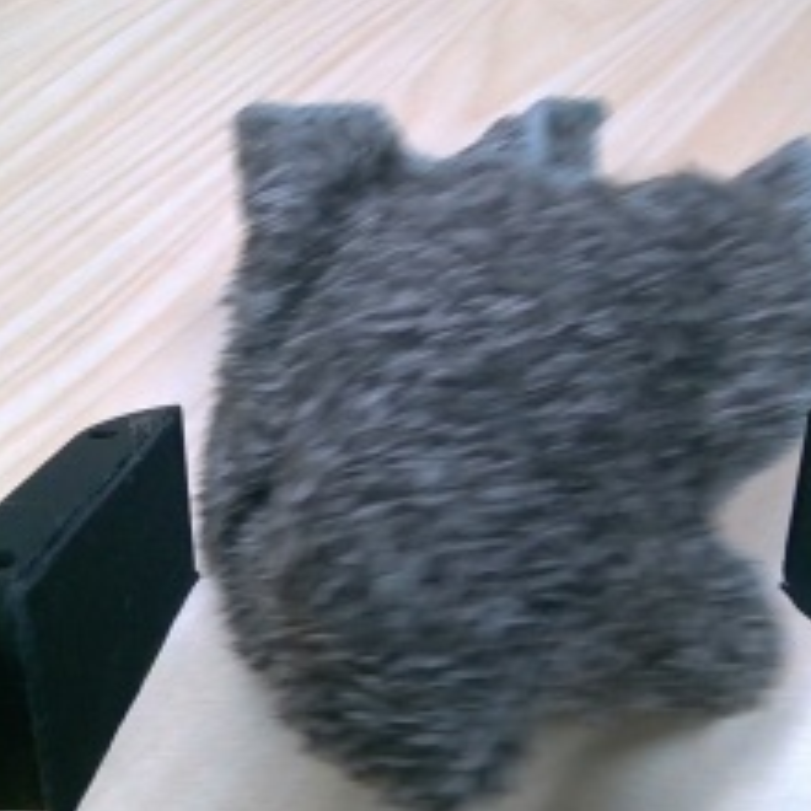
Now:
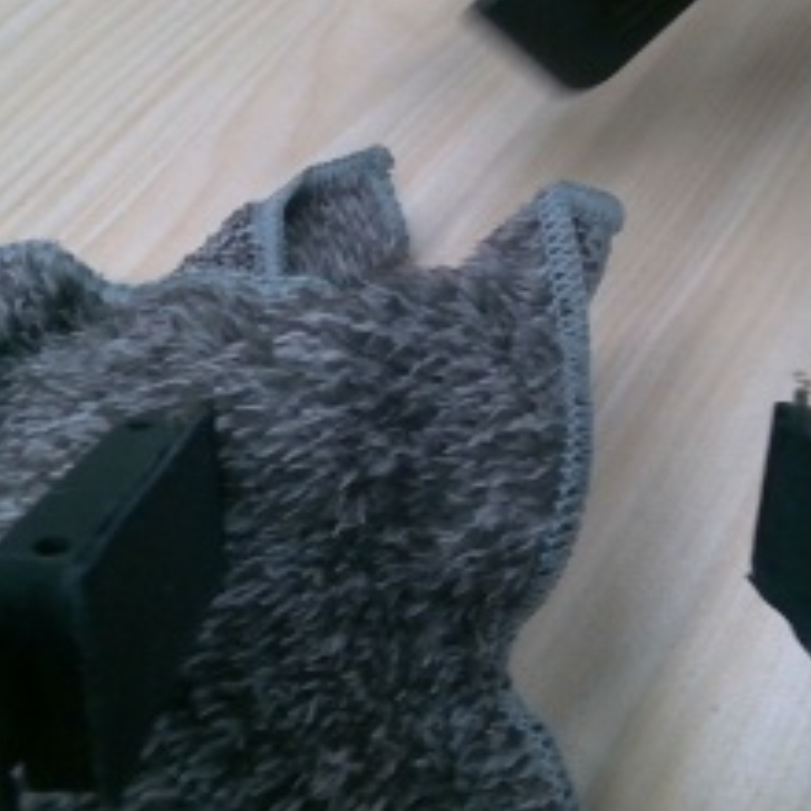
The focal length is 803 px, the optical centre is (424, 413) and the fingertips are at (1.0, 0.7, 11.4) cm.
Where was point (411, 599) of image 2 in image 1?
[671, 442]
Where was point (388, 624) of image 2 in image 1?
[644, 463]
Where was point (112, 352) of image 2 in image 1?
[446, 201]
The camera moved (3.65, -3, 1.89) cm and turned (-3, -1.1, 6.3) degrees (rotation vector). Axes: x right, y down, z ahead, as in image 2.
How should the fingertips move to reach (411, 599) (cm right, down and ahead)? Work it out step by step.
Same point in image 1: (671, 442)
Lens distortion: small
Corrected for the turn = (671, 442) rotated by (3, 1.1, -6.3) degrees = (687, 372)
Disparity in x = 687 − 411 = 276 px
Pixels from centre = 687 − 424 = 263 px
Depth = (focal length × move right − pixels from centre × move ahead) ÷ disparity = (803 × 3.65 − 263 × 1.89) ÷ 276 = (2930.95 − 497.07) ÷ 276 = 2433.88 ÷ 276 = 8.8 cm
Right of the camera = (x − centre x) × depth ÷ focal length = (411 − 424) × 8.8 ÷ 803 = -0.1 cm
Down from the camera = (y − centre y) × depth ÷ focal length = (599 − 413) × 8.8 ÷ 803 = 2.0 cm
Offset = (right, down, depth) − fingertips = (-0.1, 2.0, 8.8) − (1.0, 0.7, 11.4) = (-1.1, 1.3, -2.6) cm
Between the fingers? maybe
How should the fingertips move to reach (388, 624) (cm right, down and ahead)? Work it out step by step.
Same point in image 1: (644, 463)
Lens distortion: small
Corrected for the turn = (644, 463) rotated by (3, 1.1, -6.3) degrees = (662, 396)
Disparity in x = 662 − 388 = 274 px
Pixels from centre = 662 − 424 = 238 px
Depth = (focal length × move right − pixels from centre × move ahead) ÷ disparity = (803 × 3.65 − 238 × 1.89) ÷ 274 = (2930.95 − 449.82) ÷ 274 = 2481.13 ÷ 274 = 9.1 cm
Right of the camera = (x − centre x) × depth ÷ focal length = (388 − 424) × 9.1 ÷ 803 = -0.4 cm
Down from the camera = (y − centre y) × depth ÷ focal length = (624 − 413) × 9.1 ÷ 803 = 2.4 cm
Offset = (right, down, depth) − fingertips = (-0.4, 2.4, 9.1) − (1.0, 0.7, 11.4) = (-1.4, 1.7, -2.3) cm
Between the fingers? maybe
